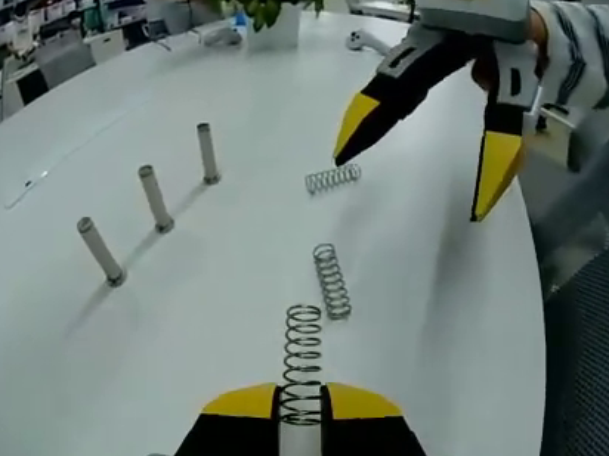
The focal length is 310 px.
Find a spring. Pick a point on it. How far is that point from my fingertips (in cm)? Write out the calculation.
Where the fingertips would meet: at (315, 388), depth ≈ 11.6 cm
Spring: at (302, 347), depth ≈ 17.7 cm
Forward = object depth - fingertip depth = 17.7 - 11.6 = 6.1 cm
Right of the fingertips ≈ -0.6 cm
Down from the fingertips ≈ 0.3 cm
Total distance = sqrt(forward^2 + right^2 + down^2) = sqrt(6.1^2 + (-0.6)^2 + 0.3^2) = 6.1 cm
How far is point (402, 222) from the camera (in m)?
0.252
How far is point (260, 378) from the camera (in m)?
0.162
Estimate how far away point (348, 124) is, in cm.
18.3
